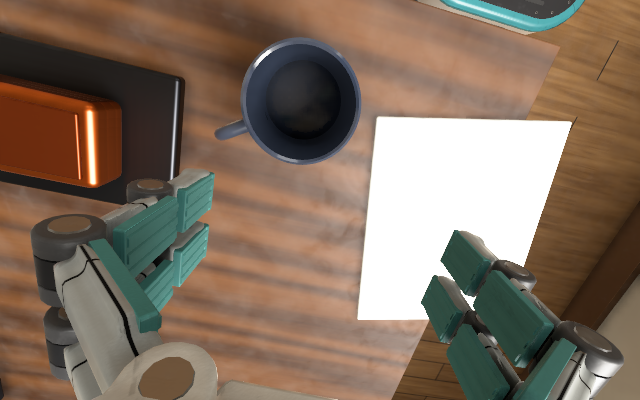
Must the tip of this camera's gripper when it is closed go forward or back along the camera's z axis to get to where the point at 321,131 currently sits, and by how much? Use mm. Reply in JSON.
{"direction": "forward", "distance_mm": 159}

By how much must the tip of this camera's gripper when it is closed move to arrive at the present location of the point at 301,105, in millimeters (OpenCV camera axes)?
(-23, -121, 148)

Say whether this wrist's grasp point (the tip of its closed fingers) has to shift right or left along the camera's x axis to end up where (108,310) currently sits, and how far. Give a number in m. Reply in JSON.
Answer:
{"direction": "left", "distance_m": 0.046}

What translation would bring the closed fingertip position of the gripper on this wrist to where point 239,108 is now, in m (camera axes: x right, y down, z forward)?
(-0.089, -0.119, 0.153)

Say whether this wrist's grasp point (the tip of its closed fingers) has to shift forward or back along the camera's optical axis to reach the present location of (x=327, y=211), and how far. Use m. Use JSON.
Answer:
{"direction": "forward", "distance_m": 0.199}

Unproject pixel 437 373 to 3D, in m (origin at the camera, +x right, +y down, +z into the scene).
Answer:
(0.637, 0.941, 1.534)

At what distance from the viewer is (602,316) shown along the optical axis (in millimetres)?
1255

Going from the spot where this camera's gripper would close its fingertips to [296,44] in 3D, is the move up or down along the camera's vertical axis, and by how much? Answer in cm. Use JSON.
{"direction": "up", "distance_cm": 13.1}

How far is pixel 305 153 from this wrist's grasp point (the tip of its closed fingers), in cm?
11.8

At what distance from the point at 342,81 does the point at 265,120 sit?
3.17 inches

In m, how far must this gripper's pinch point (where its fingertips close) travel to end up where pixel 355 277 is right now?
0.254

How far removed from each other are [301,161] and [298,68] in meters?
0.116

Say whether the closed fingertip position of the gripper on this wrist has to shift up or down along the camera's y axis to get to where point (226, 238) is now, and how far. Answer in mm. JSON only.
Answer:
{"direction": "down", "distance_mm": 26}

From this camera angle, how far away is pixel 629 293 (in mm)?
1195

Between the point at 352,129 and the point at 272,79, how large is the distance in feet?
0.394

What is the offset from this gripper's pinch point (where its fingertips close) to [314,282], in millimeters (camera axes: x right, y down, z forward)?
(-11, 90, 237)

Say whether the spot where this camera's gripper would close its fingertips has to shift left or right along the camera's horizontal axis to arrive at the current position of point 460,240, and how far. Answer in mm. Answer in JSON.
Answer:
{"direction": "right", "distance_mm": 64}

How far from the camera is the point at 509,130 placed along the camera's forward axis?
313 millimetres

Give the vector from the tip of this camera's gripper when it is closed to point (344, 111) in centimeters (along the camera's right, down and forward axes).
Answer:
(2.0, -10.5, 12.0)

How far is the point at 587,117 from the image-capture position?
3.494 feet
